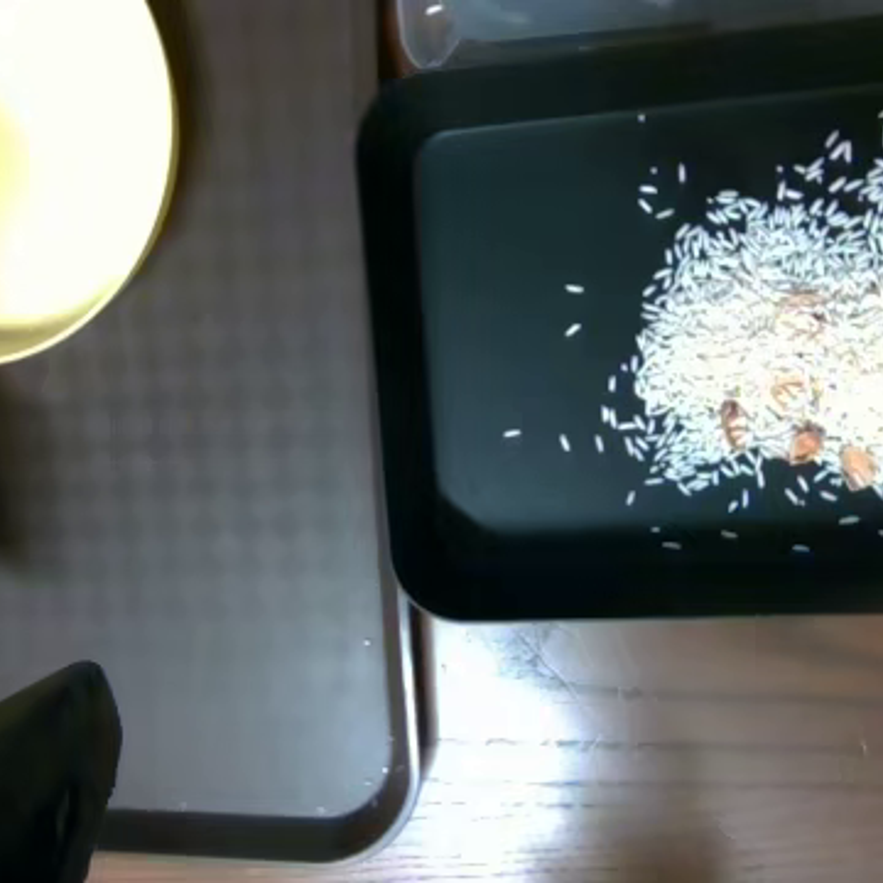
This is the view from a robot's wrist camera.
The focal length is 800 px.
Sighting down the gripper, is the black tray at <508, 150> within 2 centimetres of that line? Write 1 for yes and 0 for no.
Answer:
0
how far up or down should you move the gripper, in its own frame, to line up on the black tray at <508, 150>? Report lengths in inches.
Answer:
1.8 inches up.
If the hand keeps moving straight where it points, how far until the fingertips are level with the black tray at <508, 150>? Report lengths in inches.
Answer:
9.4 inches.
